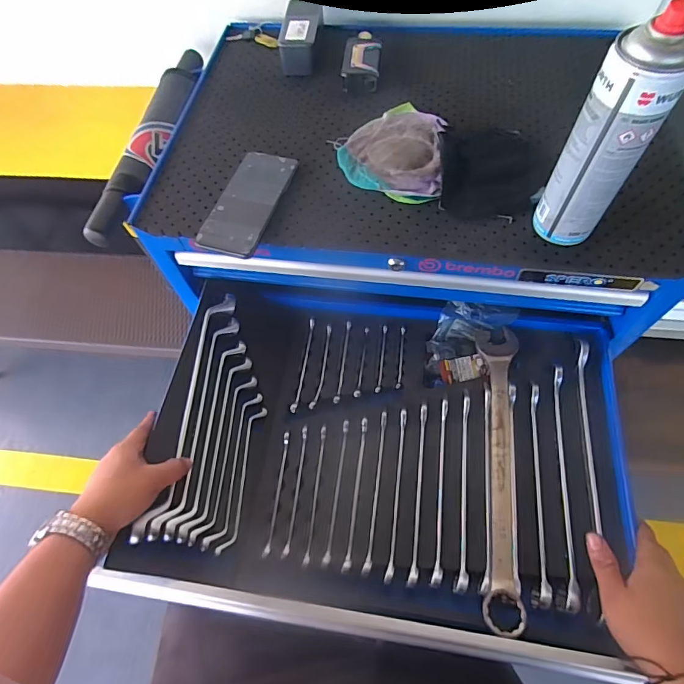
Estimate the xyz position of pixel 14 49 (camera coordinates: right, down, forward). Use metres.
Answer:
(-0.846, -0.756, 1.112)

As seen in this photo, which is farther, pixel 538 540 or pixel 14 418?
pixel 14 418

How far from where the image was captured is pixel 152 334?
5.275 ft

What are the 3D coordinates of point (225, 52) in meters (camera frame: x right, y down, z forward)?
(-0.188, -0.466, 0.693)

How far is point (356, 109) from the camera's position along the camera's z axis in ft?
2.02

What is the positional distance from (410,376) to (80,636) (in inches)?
53.02

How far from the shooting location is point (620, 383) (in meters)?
1.62

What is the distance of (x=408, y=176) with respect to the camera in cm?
52.0

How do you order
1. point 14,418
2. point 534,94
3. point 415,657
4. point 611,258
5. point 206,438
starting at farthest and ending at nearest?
point 14,418
point 534,94
point 206,438
point 611,258
point 415,657

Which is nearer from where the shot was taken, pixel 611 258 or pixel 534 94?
pixel 611 258

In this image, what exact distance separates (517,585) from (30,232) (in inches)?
85.84

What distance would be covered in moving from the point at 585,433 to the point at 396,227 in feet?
1.14

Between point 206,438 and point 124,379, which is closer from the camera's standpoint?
point 206,438

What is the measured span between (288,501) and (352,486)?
0.263 feet

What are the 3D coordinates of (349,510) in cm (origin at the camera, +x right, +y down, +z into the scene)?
(0.8, 20.4, 52.0)

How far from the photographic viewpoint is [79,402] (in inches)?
62.40

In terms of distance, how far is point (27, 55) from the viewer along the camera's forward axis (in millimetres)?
1139

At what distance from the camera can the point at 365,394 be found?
58.8 cm

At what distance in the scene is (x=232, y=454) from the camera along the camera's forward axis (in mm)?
547

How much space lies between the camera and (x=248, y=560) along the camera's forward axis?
49.8cm

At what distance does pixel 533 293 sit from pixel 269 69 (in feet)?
1.72

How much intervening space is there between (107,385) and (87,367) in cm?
10.3

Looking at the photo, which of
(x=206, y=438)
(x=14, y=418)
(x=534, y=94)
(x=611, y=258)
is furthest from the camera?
(x=14, y=418)
